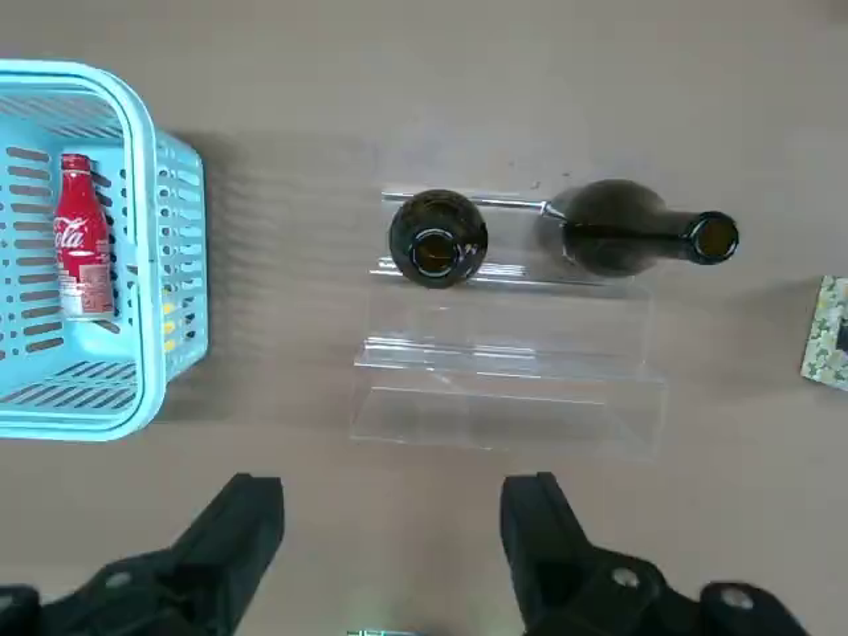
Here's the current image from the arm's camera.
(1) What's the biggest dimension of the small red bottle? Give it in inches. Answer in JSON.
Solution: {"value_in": 7.2}
